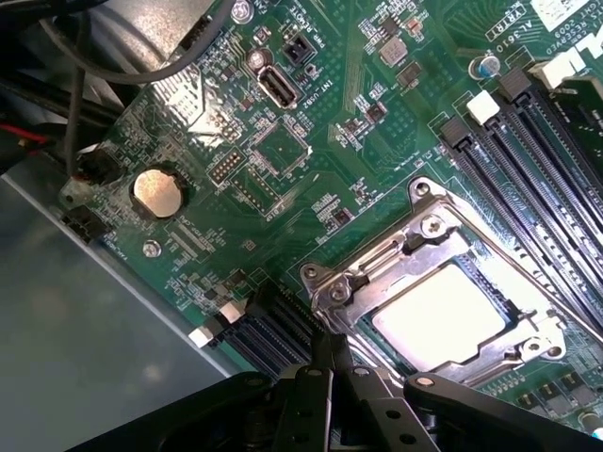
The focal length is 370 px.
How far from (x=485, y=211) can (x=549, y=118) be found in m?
0.037

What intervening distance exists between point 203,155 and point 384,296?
0.301ft

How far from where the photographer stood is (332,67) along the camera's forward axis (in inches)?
5.03

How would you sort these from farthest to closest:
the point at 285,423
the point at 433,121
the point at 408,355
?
the point at 408,355, the point at 433,121, the point at 285,423

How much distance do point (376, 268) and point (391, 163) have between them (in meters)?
0.042

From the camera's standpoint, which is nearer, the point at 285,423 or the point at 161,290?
the point at 285,423

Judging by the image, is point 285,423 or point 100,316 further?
point 100,316

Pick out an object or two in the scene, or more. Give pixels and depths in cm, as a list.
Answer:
- cpu (438, 315): 15.1 cm
- green motherboard (284, 152): 14.1 cm
- coin battery (157, 191): 14.8 cm

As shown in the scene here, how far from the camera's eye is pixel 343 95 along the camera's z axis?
131 millimetres

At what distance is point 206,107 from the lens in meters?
0.138

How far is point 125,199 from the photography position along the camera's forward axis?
157 mm

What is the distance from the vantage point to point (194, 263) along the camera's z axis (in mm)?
165

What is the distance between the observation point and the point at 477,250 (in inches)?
5.60

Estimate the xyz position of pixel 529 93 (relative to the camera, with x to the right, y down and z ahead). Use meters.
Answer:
(0.069, -0.041, 0.111)

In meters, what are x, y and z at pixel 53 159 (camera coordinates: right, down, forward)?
(-0.112, -0.032, 0.166)

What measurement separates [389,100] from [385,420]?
101 mm

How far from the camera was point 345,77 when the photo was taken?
12.9 centimetres

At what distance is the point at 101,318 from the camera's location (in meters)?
0.171
